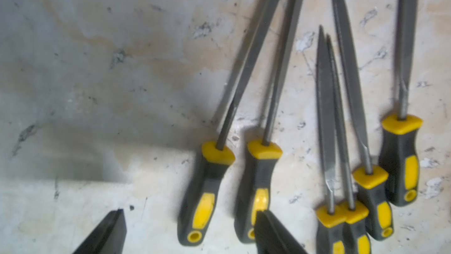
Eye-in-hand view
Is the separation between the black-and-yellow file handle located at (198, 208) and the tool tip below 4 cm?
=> Yes
